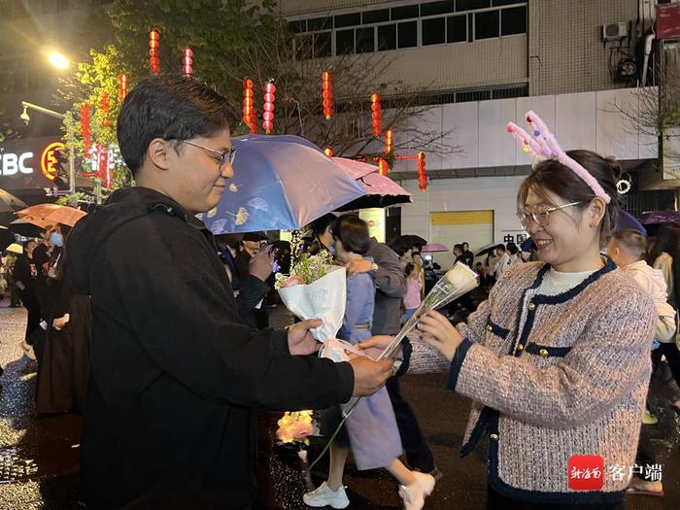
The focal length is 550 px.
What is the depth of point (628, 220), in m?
5.45
